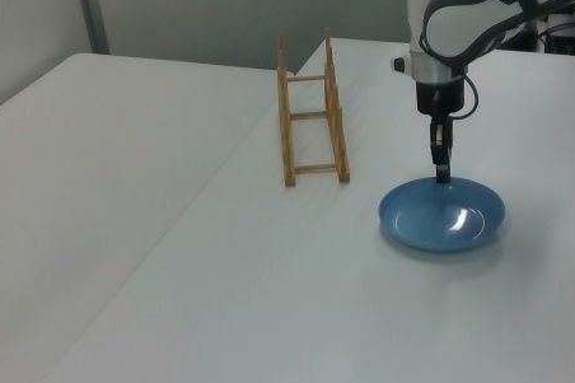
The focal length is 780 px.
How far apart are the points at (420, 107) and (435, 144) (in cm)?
6.7
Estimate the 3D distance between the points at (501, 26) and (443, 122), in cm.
24.0
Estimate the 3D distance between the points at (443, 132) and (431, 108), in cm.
4.3
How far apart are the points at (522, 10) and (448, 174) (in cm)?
36.3
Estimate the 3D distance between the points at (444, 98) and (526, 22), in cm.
23.3
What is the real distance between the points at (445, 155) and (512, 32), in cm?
22.3
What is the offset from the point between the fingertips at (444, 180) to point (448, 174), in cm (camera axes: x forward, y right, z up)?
-1.6, 0.3, 0.7
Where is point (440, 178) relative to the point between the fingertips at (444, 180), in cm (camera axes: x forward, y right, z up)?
-1.7, -1.0, 0.1
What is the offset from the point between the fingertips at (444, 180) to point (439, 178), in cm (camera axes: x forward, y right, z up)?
-1.6, -1.2, 0.1
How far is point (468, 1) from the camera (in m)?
1.025
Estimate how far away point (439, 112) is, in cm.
122.6
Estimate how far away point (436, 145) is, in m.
1.228
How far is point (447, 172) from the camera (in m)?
1.295
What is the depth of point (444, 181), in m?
1.312
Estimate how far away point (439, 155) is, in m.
1.251
